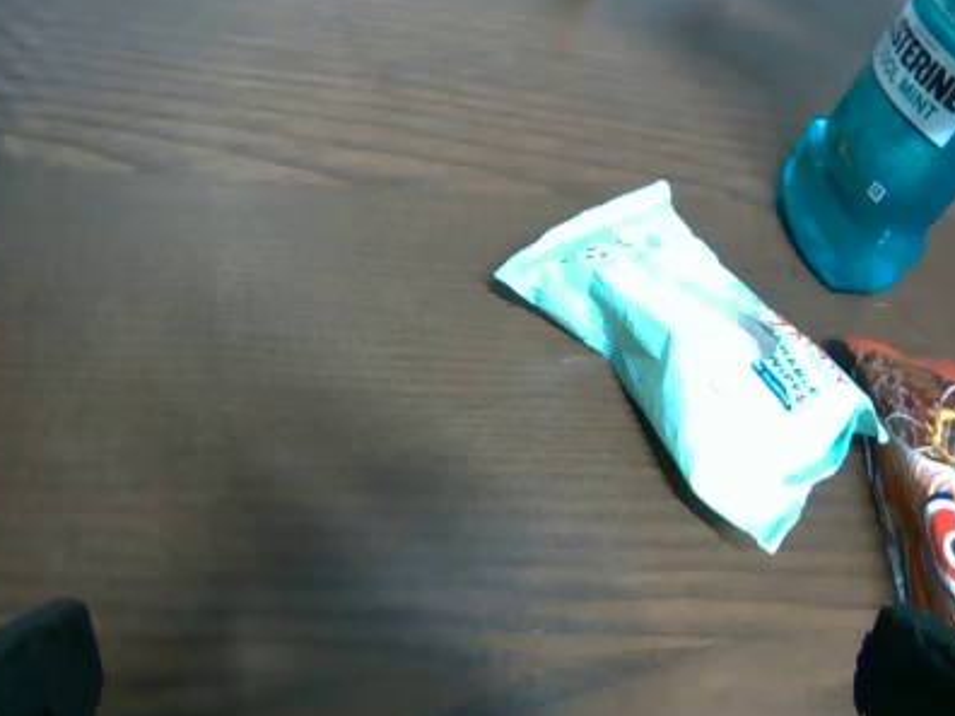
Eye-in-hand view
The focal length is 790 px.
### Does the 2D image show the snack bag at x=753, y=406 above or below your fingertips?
Above

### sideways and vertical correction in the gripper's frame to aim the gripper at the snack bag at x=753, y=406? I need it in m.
Right 0.083 m / down 0.038 m

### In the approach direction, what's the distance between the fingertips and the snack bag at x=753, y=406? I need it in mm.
131 mm

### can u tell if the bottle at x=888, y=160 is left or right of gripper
Right

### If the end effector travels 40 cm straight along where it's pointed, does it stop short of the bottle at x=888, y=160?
No

